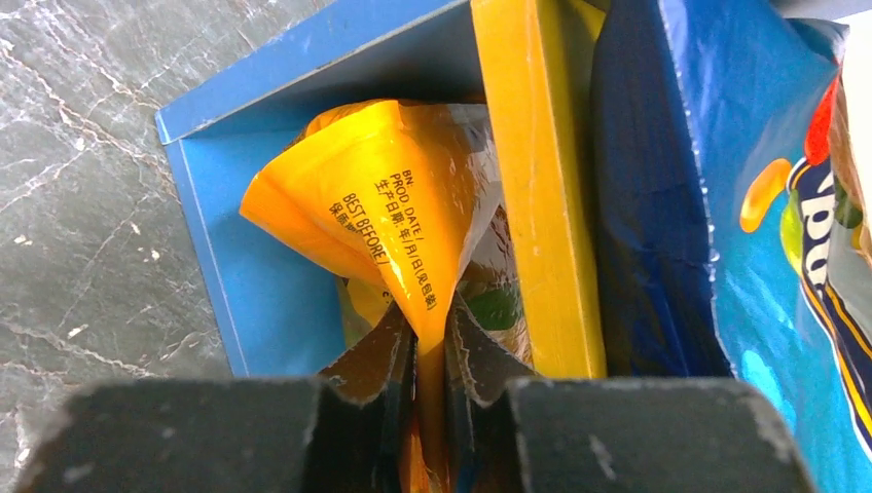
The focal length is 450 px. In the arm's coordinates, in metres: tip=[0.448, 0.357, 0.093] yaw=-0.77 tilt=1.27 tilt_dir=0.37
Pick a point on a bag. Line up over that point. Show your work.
Bag: at (736, 276)
Going straight down, the gripper lands at: (429, 297)
Offset right in the image ≈ -0.022 m (as if seen from straight overhead; perspective puts the point's pixel right of the landing spot)
Offset up in the image ≈ 0.000 m
Image right, in the arm's axes = (cos(yaw), sin(yaw)) = (cos(-0.77), sin(-0.77)) = (0.718, -0.696)
Image up, in the arm's axes = (-sin(yaw), cos(yaw)) = (0.696, 0.718)
Move = offset right * image right + offset up * image up = -0.022 * (0.718, -0.696) + 0.000 * (0.696, 0.718) = (-0.016, 0.015) m
Target = tip + move = (0.448, 0.357) + (-0.016, 0.015) = (0.432, 0.372) m
Distance to move = sqrt((-0.016)^2 + 0.015^2) = 0.022 m
Already lined up (within 0.02 m)? 0.022 >= 0.02, so no
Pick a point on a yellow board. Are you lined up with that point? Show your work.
Yellow board: at (537, 35)
Going straight down, the gripper lands at: (429, 297)
Offset right in the image ≈ -0.055 m (as if seen from straight overhead; perspective puts the point's pixel right of the landing spot)
Offset up in the image ≈ 0.040 m
Image right, in the arm's axes = (cos(yaw), sin(yaw)) = (cos(-0.77), sin(-0.77)) = (0.718, -0.696)
Image up, in the arm's axes = (-sin(yaw), cos(yaw)) = (0.696, 0.718)
Move = offset right * image right + offset up * image up = -0.055 * (0.718, -0.696) + 0.040 * (0.696, 0.718) = (-0.012, 0.067) m
Target = tip + move = (0.448, 0.357) + (-0.012, 0.067) = (0.436, 0.424) m
Distance to move = sqrt((-0.012)^2 + 0.067^2) = 0.068 m
Lined up (within 0.02 m)? 0.068 >= 0.02, so no
